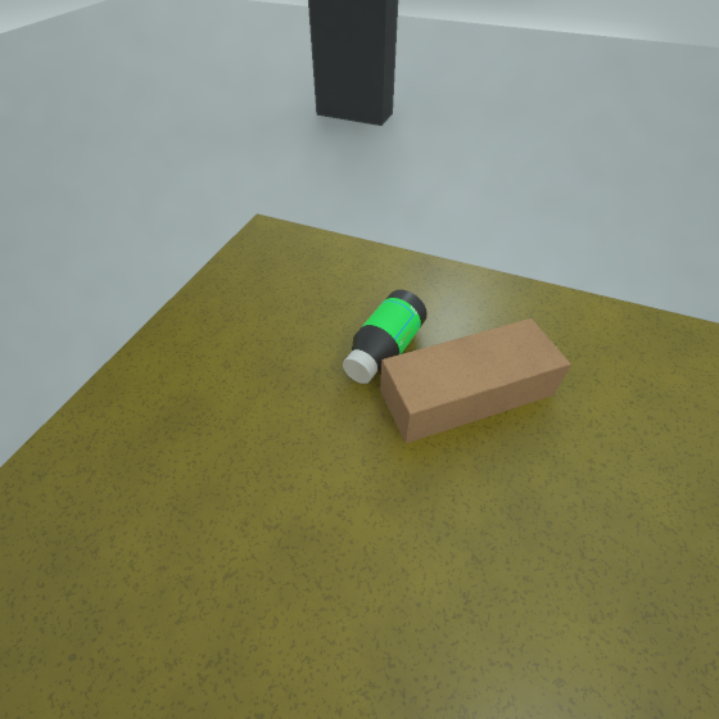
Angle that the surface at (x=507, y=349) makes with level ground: 0 deg
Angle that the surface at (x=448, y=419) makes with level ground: 90 deg
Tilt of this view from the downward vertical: 40 deg
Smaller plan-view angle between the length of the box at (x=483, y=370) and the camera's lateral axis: 20 deg
